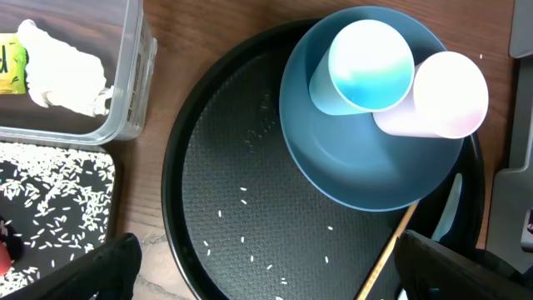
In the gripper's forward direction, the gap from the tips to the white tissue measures 17 centimetres.
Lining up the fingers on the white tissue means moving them 18 centimetres left and 3 centimetres up.
